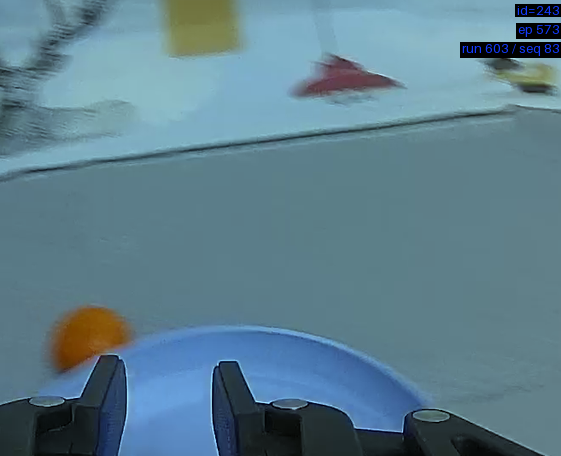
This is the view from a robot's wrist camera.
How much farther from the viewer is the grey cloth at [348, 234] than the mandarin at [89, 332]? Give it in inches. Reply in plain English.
The distance from the camera to the grey cloth at [348, 234] exceeds that to the mandarin at [89, 332] by 2.9 in.
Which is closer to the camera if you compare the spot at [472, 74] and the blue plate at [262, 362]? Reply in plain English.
Depth-wise, of the spot at [472, 74] and the blue plate at [262, 362], the nearer is the blue plate at [262, 362].
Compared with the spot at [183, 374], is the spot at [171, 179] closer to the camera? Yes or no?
No
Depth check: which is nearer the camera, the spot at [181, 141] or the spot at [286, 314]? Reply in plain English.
Of the spot at [181, 141] and the spot at [286, 314], the one in front from the camera's view is the spot at [286, 314].
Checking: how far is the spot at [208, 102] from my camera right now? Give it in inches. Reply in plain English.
The camera depth at the spot at [208, 102] is 18.2 in.
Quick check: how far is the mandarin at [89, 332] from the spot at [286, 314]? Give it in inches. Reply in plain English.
The real-world distance between the mandarin at [89, 332] and the spot at [286, 314] is approximately 3.9 in.
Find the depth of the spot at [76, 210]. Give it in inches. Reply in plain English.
The spot at [76, 210] lies at roughly 14.9 in from the camera.
